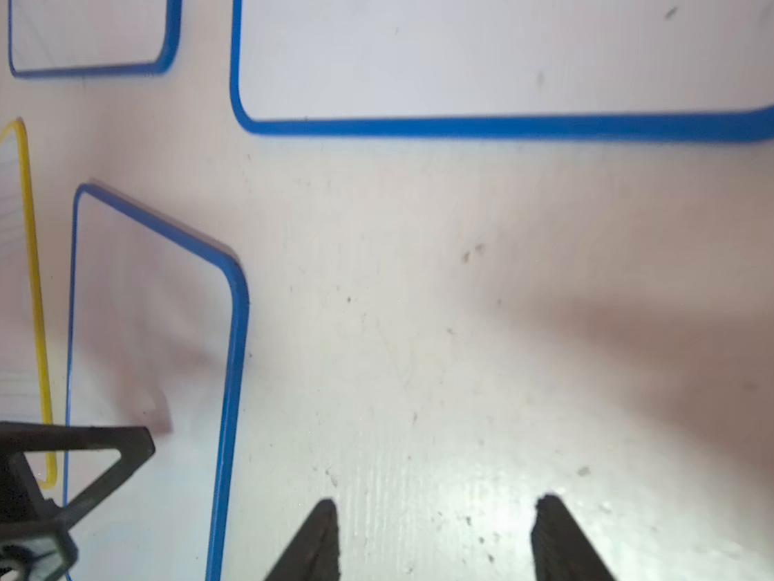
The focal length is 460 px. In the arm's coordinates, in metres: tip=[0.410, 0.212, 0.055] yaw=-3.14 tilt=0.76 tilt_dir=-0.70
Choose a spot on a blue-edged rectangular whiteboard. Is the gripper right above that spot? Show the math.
Blue-edged rectangular whiteboard: at (157, 321)
Where the gripper would land: (541, 448)
Gap right in the image ≈ -0.238 m
Gap up in the image ≈ 0.016 m
Image right, in the arm's axes = (cos(yaw), sin(yaw)) = (cos(-3.14), sin(-3.14)) = (-1.000, -0.002)
Image up, in the arm's axes = (-sin(yaw), cos(yaw)) = (0.002, -1.000)
Move = gap right × image right + gap up × image up = -0.238 × (-1.000, -0.002) + 0.016 × (0.002, -1.000) = (0.238, -0.016) m
Goal = tip + move = (0.410, 0.212) + (0.238, -0.016) = (0.648, 0.196) m
Distance to move = √(0.238² + (-0.016)²) = 0.239 m
Lined up (within 0.02 m)? 0.239 ≥ 0.02, so no
